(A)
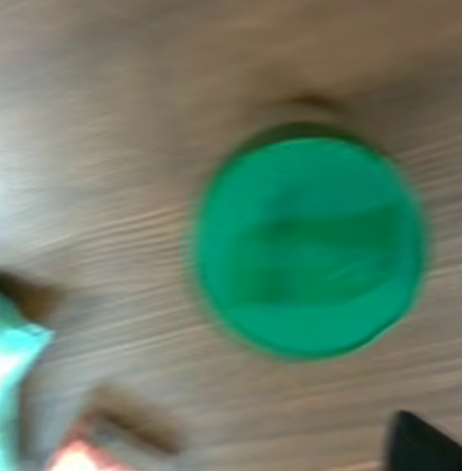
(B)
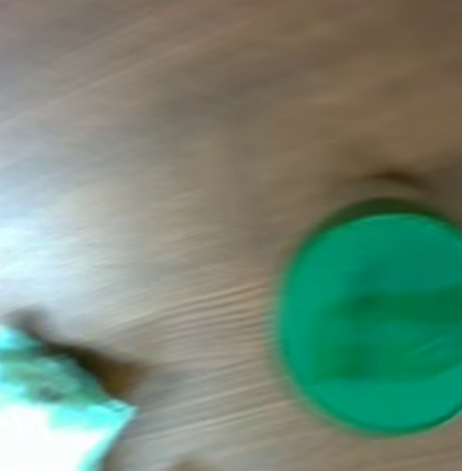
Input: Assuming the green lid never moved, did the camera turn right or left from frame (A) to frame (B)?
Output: left
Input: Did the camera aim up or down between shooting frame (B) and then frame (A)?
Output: down
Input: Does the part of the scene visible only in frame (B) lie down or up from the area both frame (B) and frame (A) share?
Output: up
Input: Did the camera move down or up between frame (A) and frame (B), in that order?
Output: up
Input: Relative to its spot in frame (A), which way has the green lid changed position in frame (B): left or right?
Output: right
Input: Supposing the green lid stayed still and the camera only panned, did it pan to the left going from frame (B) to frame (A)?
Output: no
